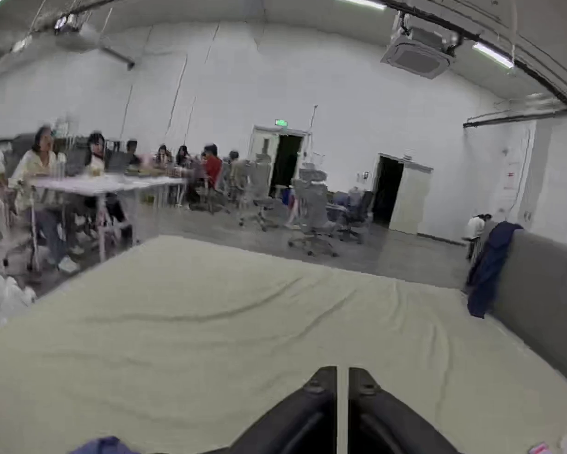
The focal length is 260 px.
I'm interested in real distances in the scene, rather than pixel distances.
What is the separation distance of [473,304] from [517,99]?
331.93 inches

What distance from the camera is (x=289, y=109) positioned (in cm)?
690.5

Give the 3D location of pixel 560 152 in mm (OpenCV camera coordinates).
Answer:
(7576, -2483, 4357)

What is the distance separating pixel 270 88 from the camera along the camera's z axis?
6.86 metres

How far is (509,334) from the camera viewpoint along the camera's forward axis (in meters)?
0.86

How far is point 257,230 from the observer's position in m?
4.23

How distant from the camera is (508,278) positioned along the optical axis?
0.99m

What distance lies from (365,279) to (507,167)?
324.44 inches

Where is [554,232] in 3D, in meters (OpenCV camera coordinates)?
(7.082, -0.077, 4.379)

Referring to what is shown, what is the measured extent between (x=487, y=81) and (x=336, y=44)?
4.63m

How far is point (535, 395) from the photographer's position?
447mm

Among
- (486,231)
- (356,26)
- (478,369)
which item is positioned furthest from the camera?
(356,26)

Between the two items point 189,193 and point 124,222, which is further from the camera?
point 189,193

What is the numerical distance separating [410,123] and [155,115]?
7537mm

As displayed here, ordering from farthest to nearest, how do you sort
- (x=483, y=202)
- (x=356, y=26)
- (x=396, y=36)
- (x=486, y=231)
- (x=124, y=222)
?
(x=483, y=202), (x=356, y=26), (x=396, y=36), (x=124, y=222), (x=486, y=231)

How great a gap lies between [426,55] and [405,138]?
385.3 cm

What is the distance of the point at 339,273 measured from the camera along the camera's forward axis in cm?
139.9

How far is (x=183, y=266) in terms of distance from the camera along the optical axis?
1160mm

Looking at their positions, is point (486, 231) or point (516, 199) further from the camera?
point (516, 199)

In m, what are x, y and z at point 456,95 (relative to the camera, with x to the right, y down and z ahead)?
(4.921, -4.211, 6.178)

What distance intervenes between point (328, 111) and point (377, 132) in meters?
1.48

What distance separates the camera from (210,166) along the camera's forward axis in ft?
15.43

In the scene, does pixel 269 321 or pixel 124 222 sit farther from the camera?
pixel 124 222
